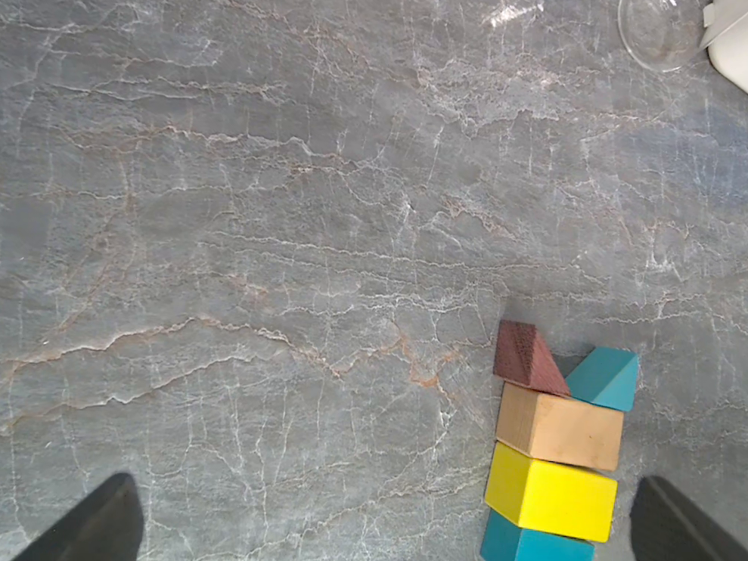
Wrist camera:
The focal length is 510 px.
Question: Am I, at my fingertips, closer than 180 mm to the stoppered flask at (670, 11)? Answer yes or no.
Answer: No.

Question: How far is the tan bar at (560, 432) from my fingertips, in millimeters? Reply in plain English.
Answer: The distance from the fingertips to the tan bar at (560, 432) is 187 mm.

Question: How far to go forward till I'm level with the maroon triangle at (523, 361), in millimeters? Reply in plain English.
Answer: In the pointing direction, the distance still to close between the jaws and the maroon triangle at (523, 361) is 133 mm.

Question: Exercise: find the lateral displacement from the fingertips to the maroon triangle at (523, 361). In millimeters, please. Reply in plain English.
Answer: The left/right displacement of the maroon triangle at (523, 361) relative to the tool tip is 72 mm to the right.

